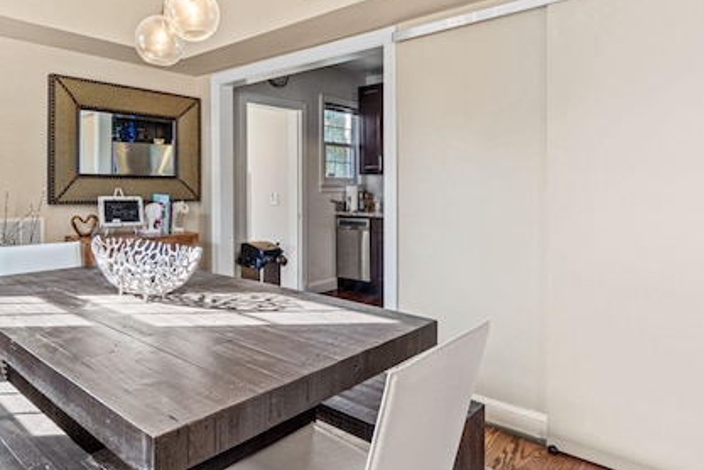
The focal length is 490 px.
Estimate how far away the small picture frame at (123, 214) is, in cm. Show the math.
Edge pixels: (97, 212), (144, 212)
Physical size ≈ 34.0 cm
Size in the image = 144 − 97 = 47 px
Distance = focal length × physical size ÷ size in the image = 490 × 34.0 ÷ 47 = 354.5 cm
